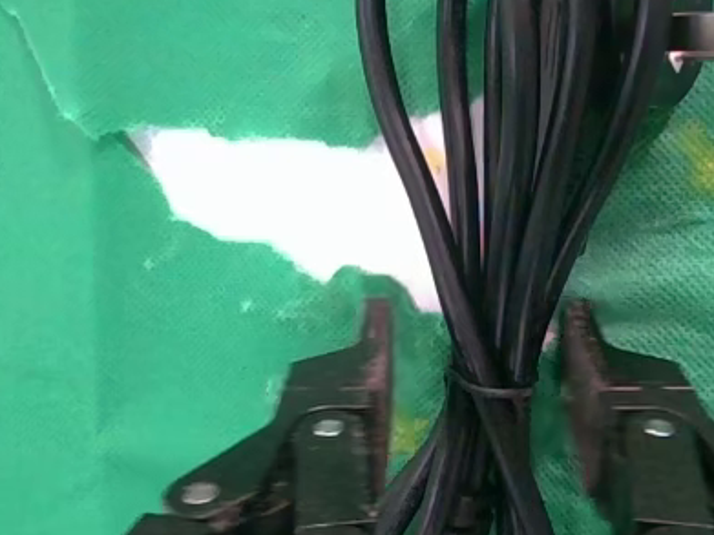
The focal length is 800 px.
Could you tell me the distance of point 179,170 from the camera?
0.667ft

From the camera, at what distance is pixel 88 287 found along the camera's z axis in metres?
0.22

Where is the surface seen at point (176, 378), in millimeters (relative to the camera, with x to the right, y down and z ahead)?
(-47, 29, 211)

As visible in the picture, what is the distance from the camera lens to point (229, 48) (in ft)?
0.63

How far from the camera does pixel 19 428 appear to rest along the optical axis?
9.16 inches

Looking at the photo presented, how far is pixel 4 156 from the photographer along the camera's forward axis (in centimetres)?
22.3

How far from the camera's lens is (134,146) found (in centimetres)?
20.8

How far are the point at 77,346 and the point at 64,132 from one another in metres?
0.06

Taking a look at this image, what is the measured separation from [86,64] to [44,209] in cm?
4.0

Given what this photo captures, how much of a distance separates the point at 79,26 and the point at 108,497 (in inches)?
4.93

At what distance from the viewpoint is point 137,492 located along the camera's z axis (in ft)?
0.72

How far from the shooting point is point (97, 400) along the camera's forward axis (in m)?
0.22

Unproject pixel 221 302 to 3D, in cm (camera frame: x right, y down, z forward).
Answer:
(-3.3, 0.9, 20.3)

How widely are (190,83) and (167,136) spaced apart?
0.048 ft

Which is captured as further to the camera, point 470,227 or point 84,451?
point 84,451

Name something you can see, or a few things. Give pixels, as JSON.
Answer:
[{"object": "thick black rubber power cord", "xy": [514, 108]}]
